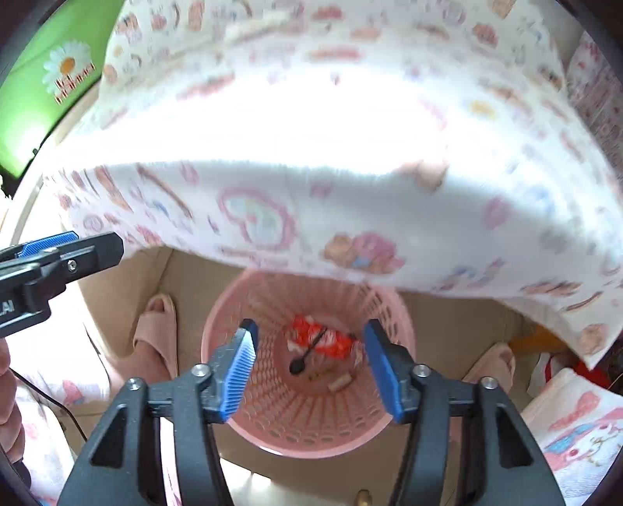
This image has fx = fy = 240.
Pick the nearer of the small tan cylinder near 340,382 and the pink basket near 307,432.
Pretty sure it's the pink basket.

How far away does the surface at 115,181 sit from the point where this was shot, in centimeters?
I'd say 9.9 centimeters.

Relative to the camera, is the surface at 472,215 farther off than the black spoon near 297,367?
no

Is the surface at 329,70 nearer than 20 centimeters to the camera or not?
yes

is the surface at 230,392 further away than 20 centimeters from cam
no

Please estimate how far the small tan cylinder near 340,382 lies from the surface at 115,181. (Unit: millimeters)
Roughly 441 millimeters.

